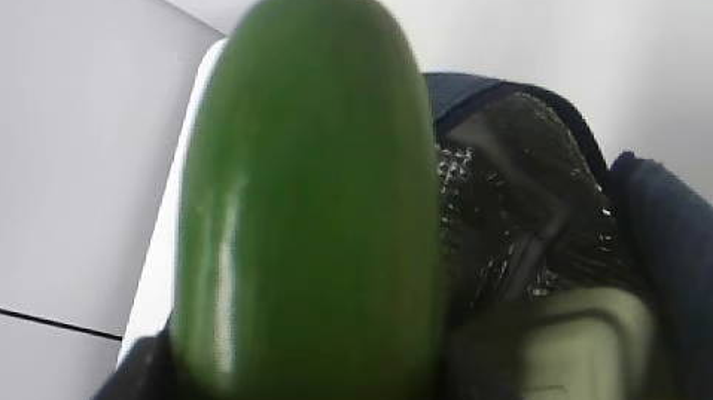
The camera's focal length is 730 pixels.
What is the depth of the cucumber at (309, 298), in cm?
10.2
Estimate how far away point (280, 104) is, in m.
0.10
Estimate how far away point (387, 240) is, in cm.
9.6
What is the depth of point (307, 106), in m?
0.10
